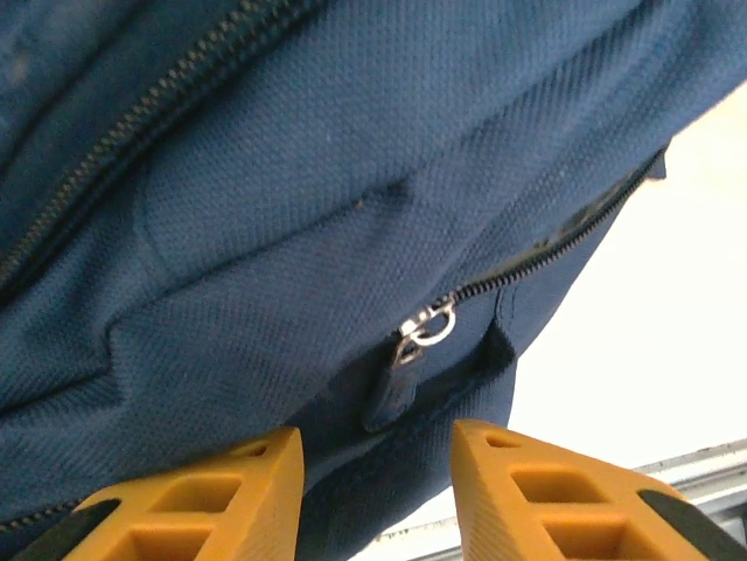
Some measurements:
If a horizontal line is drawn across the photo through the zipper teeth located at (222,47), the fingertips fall below it.
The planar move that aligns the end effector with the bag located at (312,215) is 8 millimetres to the left and 53 millimetres up.
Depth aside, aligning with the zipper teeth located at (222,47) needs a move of 18 millimetres to the left and 73 millimetres up.
